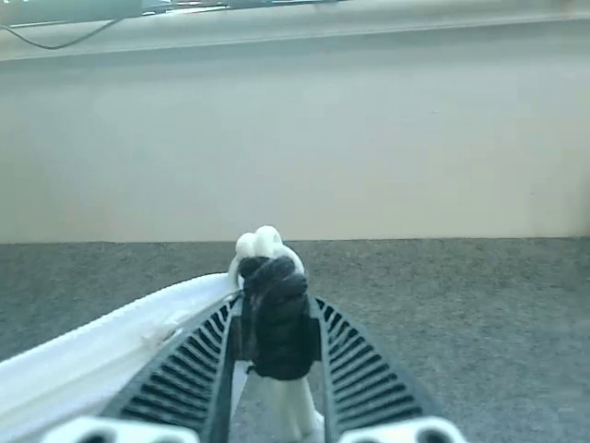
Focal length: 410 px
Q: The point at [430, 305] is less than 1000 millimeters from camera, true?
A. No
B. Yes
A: B
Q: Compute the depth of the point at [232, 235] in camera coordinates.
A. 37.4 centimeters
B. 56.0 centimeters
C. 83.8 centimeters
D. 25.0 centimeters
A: B
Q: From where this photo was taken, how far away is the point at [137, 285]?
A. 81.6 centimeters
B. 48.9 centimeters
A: B
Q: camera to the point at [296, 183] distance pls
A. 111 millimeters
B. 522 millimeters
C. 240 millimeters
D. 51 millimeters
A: B
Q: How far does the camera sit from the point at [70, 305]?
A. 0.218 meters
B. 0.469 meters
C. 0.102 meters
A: B
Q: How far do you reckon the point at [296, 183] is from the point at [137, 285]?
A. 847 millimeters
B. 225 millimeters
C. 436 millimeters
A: B
